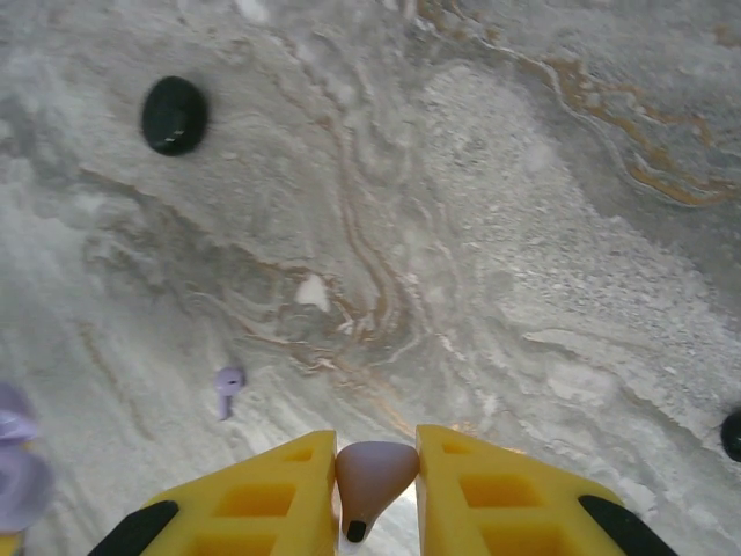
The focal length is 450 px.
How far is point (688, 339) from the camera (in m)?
0.159
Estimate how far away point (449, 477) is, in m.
0.069
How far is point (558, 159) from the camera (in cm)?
18.3
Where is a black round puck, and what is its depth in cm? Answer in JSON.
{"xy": [176, 109], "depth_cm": 27.3}
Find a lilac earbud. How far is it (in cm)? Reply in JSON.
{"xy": [229, 381], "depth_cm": 25.6}
